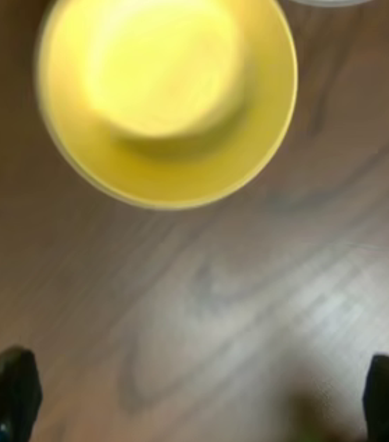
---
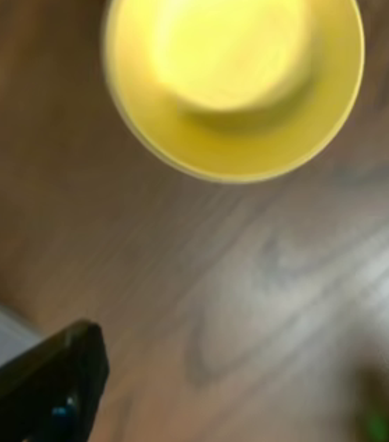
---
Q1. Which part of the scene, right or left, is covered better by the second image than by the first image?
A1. Left.

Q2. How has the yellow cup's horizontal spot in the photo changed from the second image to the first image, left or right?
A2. Left.

